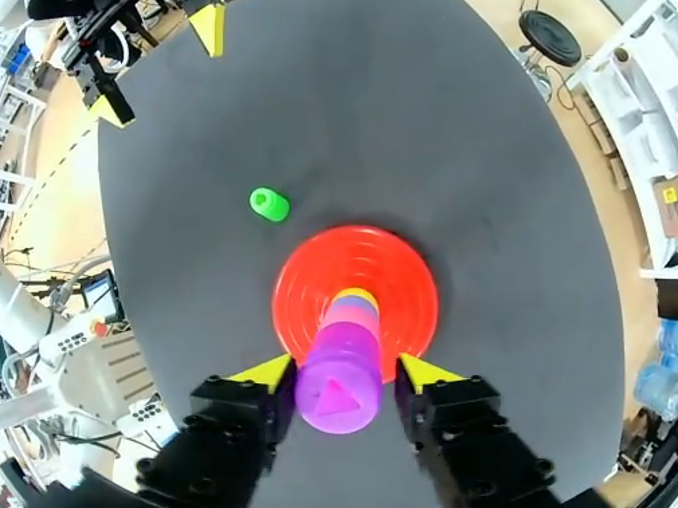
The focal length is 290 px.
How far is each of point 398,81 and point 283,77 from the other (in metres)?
0.15

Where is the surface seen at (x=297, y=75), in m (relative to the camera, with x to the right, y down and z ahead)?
(-0.057, -0.232, 0.314)

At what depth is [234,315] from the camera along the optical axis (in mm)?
310

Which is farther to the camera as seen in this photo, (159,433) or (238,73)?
(159,433)

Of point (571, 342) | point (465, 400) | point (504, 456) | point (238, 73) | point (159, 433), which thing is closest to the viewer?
point (504, 456)

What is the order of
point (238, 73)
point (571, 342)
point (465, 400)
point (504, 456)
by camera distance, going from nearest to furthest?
point (504, 456)
point (465, 400)
point (571, 342)
point (238, 73)

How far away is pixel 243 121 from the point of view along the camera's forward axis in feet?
1.04

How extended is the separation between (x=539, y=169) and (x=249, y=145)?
1.178ft

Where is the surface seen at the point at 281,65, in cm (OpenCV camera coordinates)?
(-8.2, -25.6, 31.8)

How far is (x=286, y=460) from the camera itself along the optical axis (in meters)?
0.30

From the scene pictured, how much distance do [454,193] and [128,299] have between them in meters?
0.46

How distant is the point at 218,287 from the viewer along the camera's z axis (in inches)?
12.33

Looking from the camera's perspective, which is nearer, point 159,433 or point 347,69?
point 347,69

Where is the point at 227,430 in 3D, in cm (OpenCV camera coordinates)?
(-3.4, 5.2, 6.8)

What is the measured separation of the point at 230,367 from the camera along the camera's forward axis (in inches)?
12.14

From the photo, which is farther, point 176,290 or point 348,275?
point 176,290

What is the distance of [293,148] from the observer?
31.0cm

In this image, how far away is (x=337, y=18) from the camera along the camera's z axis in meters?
0.31

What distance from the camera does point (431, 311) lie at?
26.6 cm

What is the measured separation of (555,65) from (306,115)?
1.61 meters

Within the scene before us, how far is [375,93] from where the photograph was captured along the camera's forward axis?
302 mm

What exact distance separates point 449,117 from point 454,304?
0.720 ft

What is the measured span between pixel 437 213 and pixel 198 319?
307 millimetres
